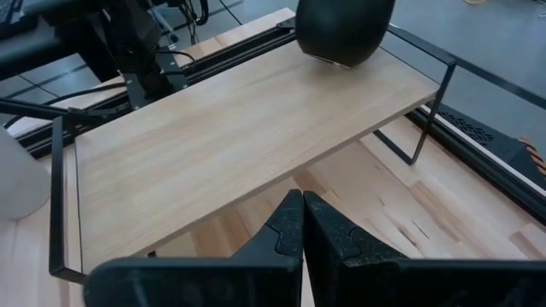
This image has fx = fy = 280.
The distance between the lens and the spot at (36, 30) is 32.4 inches.
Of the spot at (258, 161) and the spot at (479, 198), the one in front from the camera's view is the spot at (258, 161).
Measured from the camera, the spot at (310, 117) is 12.2 inches away.
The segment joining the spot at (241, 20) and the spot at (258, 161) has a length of 89.7 inches.
